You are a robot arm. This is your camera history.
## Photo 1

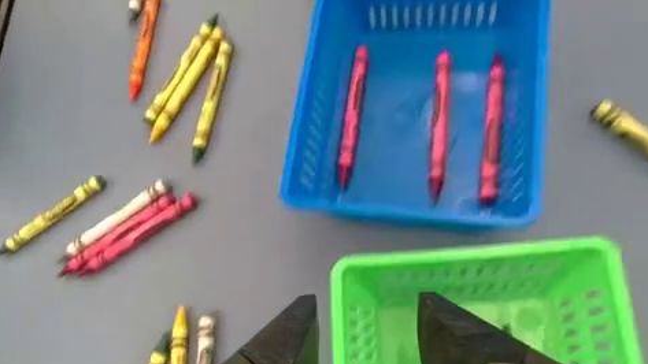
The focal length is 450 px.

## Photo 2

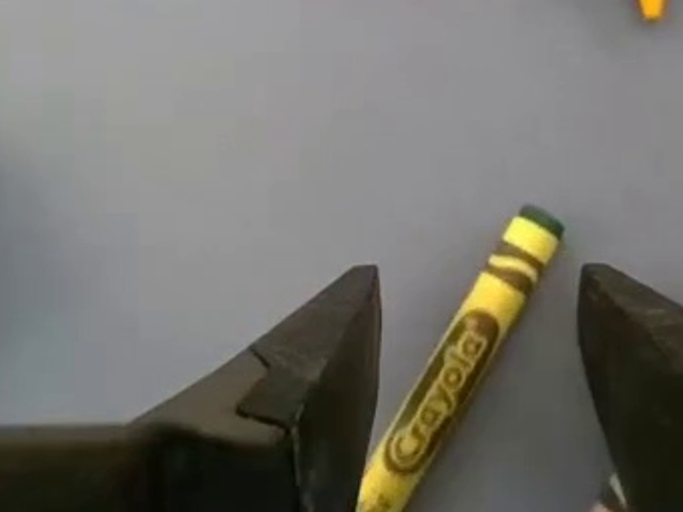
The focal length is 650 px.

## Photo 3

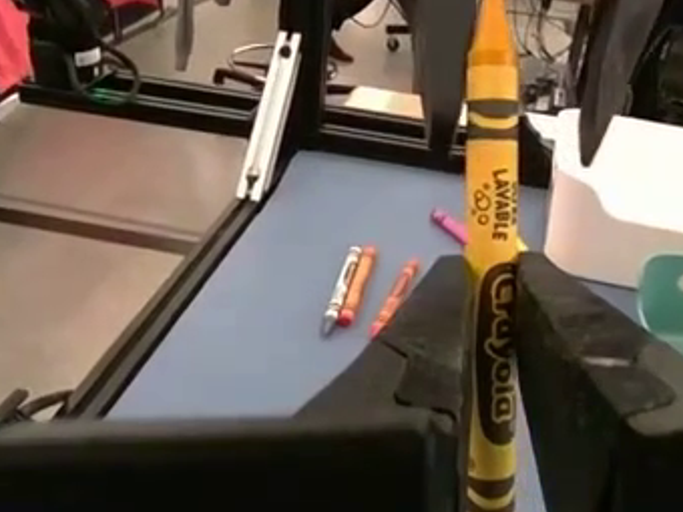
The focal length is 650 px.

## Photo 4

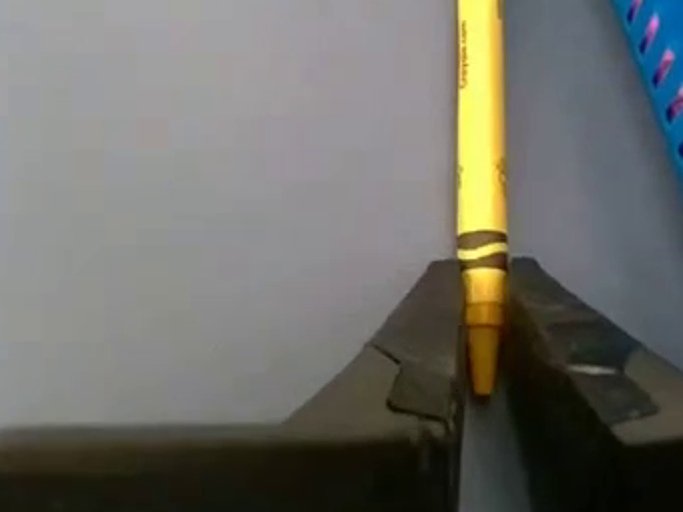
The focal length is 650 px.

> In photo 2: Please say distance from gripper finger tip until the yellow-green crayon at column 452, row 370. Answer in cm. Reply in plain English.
1.3 centimetres, roughly.
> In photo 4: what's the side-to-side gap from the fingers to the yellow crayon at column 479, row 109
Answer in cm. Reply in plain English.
It's 0.1 centimetres to the left.
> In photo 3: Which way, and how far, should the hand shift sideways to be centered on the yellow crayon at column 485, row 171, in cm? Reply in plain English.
Something like 0.1 centimetres to the left.
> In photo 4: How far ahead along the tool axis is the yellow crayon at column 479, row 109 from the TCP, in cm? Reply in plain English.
1.1 centimetres.
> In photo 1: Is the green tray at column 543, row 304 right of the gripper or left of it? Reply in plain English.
For the green tray at column 543, row 304, it's right.
